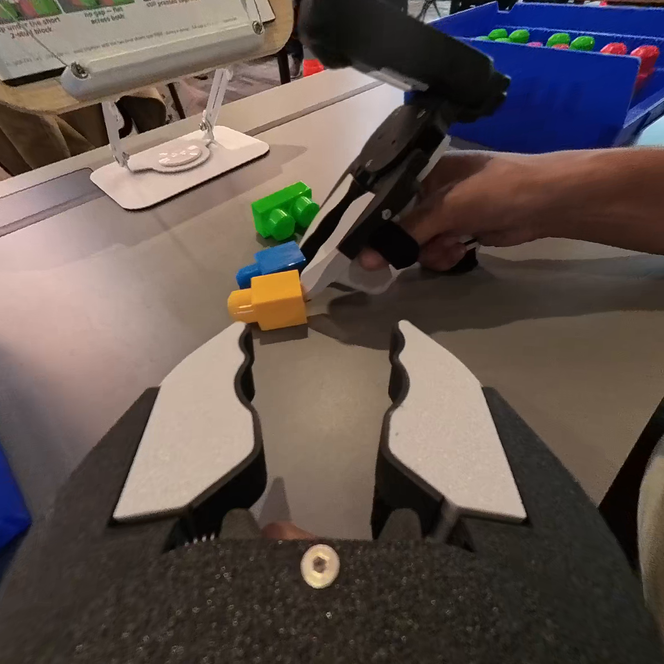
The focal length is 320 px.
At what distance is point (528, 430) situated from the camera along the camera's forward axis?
77mm

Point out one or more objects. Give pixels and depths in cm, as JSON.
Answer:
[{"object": "blue one-stud block", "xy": [274, 260], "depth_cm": 26.1}, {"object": "blue bin", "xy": [560, 100], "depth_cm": 34.8}, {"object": "yellow one-stud block", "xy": [276, 300], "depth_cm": 23.3}, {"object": "grey table", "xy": [91, 316], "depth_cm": 27.8}, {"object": "white stand", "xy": [176, 165], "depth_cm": 44.6}, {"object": "green two-stud block", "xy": [284, 210], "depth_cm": 32.6}]

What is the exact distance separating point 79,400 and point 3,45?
0.977ft

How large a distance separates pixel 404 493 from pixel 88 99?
16.39 inches

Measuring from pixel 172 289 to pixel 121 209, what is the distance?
190 millimetres

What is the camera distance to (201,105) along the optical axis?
303.0 cm

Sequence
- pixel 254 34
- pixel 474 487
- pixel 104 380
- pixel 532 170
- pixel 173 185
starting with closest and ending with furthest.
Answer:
pixel 474 487
pixel 532 170
pixel 104 380
pixel 254 34
pixel 173 185

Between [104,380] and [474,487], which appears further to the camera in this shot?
[104,380]

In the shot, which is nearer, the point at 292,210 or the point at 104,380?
the point at 104,380

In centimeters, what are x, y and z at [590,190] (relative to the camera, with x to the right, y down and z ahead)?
(16.4, -9.0, 21.0)

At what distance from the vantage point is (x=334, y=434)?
0.20 m

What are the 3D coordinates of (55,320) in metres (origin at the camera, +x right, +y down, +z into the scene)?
(-0.248, -0.010, 0.278)

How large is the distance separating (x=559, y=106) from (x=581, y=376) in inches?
12.24

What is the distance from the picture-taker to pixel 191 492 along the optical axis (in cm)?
6.1

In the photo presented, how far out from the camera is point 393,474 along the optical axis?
2.73 inches

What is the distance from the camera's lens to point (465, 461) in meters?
0.07

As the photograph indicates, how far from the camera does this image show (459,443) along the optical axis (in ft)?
0.24

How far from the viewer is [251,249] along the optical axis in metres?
0.33
